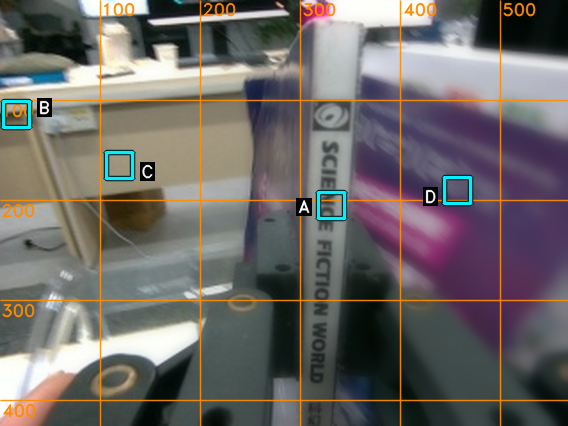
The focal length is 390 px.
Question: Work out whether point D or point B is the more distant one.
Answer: Point B.

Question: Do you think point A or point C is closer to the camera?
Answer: Point A.

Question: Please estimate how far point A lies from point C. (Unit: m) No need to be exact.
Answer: 1.5 meters.

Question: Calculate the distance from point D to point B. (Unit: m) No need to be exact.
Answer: 1.5 meters.

